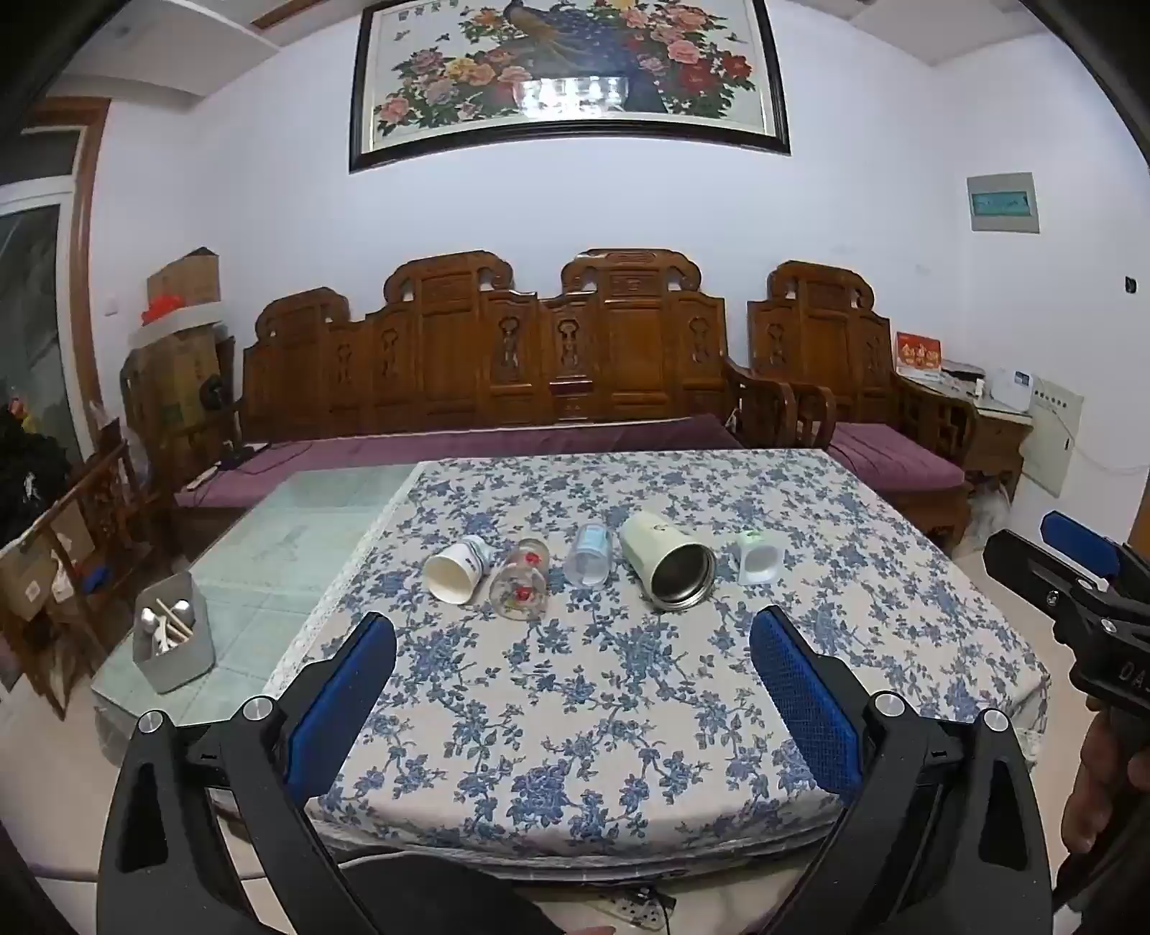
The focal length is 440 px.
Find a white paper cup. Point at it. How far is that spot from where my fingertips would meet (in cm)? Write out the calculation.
Where the fingertips would meet: pixel (573, 603), depth ≈ 13.1 cm
White paper cup: pixel (453, 572), depth ≈ 53.3 cm
Ahead = object depth − fingertip depth = 53.3 − 13.1 = 40.2 cm
Right of the fingertips ≈ -15.1 cm
Down from the fingertips ≈ 7.1 cm
Total distance = √(ahead² + right² + down²) = √(40.2² + (-15.1)² + 7.1²) = 43.5 cm
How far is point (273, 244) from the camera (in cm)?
144.3
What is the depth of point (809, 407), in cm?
113.2
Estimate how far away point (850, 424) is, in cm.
148.4
